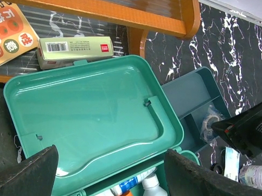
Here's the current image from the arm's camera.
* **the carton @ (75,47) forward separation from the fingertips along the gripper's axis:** 22 cm
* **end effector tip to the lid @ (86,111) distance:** 16 cm
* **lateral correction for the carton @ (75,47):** left
